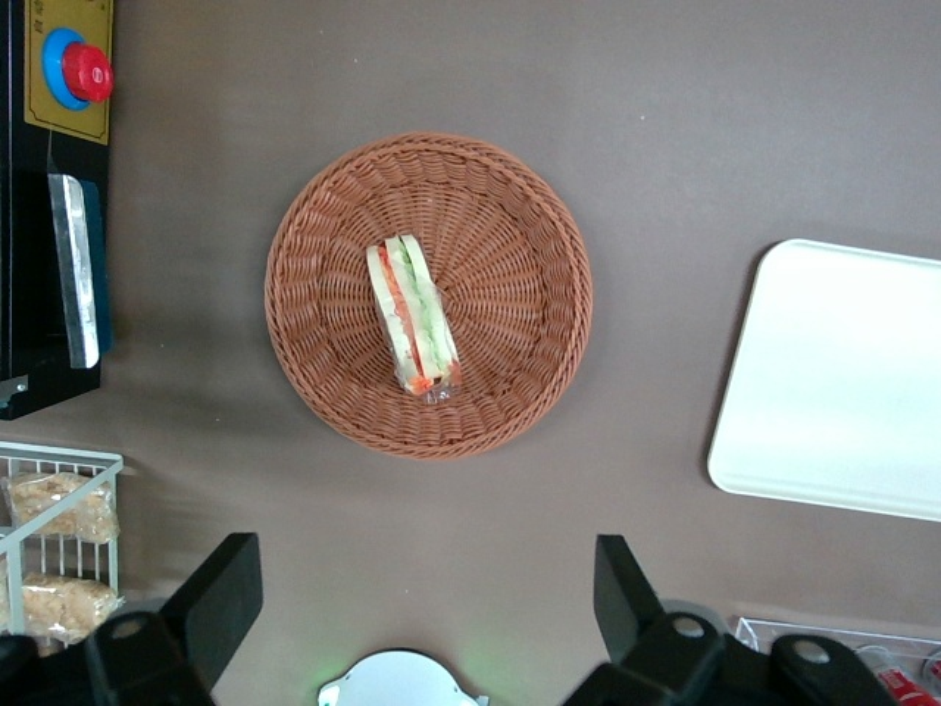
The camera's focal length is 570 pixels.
If the basket at (316, 221) is the target, which direction of camera turn would correct the aim, left or right?
Answer: left
Would pulling the basket at (316, 221) to the right bring it closer to the centre of the photo?
Answer: yes
